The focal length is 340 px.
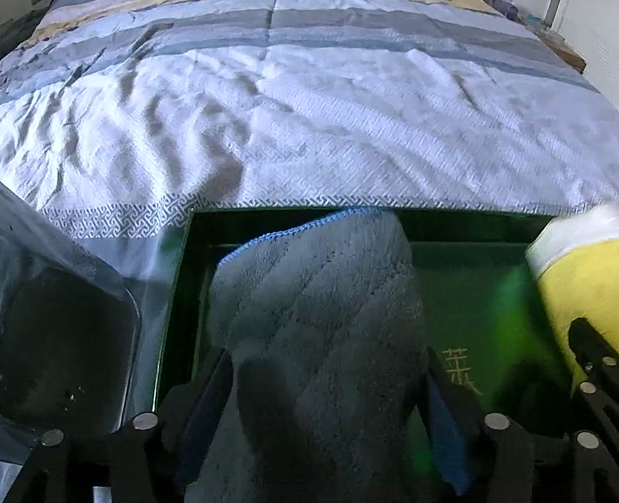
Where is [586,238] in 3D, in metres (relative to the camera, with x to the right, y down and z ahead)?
(0.162, -0.010, 0.152)

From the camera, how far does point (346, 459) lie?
96 millimetres

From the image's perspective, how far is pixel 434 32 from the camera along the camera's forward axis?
0.495 meters

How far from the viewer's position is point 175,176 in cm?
24.0

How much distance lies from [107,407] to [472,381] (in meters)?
0.199

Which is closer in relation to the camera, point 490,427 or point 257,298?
point 490,427

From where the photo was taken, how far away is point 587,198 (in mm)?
243

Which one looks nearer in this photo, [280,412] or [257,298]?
[280,412]

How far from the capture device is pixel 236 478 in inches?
3.85

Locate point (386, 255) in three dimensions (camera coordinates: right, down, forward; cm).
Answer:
(3.2, 0.2, 14.1)

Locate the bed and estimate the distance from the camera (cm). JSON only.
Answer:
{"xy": [316, 105], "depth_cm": 30.4}

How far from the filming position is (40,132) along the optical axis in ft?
0.997

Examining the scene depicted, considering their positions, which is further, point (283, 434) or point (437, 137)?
point (437, 137)

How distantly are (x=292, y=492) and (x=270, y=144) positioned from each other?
243mm

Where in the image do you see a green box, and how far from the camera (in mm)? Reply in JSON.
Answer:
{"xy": [471, 293], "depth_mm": 193}

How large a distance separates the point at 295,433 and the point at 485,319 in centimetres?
13.8

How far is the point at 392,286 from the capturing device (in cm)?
13.2

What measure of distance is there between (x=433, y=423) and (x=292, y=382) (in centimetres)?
5.2

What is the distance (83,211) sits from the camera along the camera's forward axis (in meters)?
0.227

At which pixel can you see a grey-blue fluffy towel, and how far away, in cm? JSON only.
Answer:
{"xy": [316, 337], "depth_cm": 12.4}
